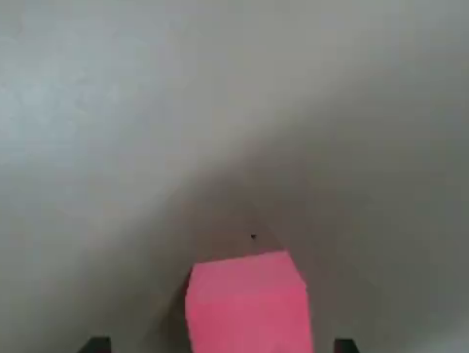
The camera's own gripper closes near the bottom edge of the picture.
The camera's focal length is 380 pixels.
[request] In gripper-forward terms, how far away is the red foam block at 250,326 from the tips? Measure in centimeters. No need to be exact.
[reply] 3 centimeters
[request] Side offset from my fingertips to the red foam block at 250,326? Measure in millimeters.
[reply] right: 10 millimeters
